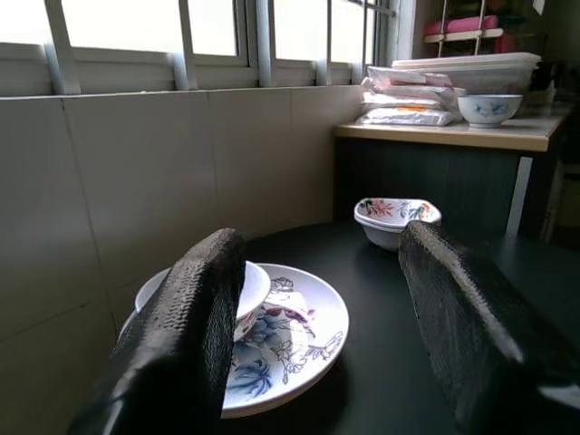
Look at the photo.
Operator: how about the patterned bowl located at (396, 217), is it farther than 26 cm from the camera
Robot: yes
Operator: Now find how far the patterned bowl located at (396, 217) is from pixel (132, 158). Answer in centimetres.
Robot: approximately 43.5 cm
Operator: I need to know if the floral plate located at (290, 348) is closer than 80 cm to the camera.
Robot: yes
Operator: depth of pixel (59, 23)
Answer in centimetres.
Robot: approximately 43.5 cm
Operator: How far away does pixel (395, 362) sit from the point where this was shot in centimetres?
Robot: approximately 33.3 cm
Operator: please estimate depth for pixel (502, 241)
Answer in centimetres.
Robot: approximately 65.5 cm
